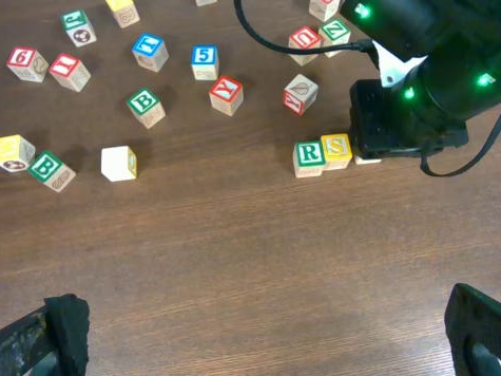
Input: Check the distance from my fingertips to the yellow-faced cube located at <14, 152>. No need to be exact. Spell it out.
Output: Forty centimetres.
Input: How much reach is still needed along the approach axis to get level with the green-faced cube located at <49, 169>? No need to be exact. Spell it out.
Output: Twenty-eight centimetres.
Input: In image terms, is the green-faced cube located at <49, 169> left of the end effector? Yes or no?
Output: Yes.
